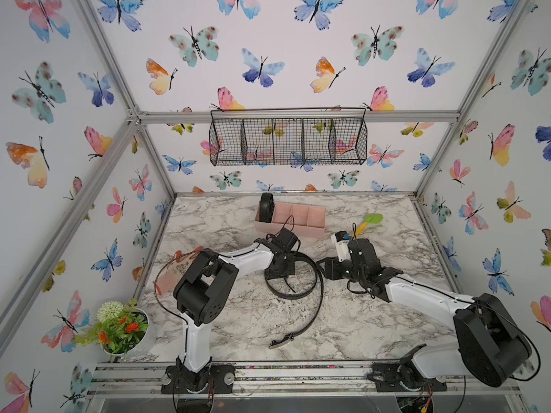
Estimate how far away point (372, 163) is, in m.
1.160
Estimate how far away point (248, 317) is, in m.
0.874
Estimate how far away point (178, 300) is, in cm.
53.4
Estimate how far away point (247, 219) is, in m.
1.140
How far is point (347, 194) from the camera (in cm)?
124.9
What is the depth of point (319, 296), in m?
0.913
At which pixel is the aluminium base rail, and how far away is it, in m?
(335, 378), 0.766 m
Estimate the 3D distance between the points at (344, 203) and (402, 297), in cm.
66.4
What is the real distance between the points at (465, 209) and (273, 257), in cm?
76.2
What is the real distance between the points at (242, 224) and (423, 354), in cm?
77.8
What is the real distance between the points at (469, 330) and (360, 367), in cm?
44.3
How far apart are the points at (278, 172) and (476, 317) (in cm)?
91.0
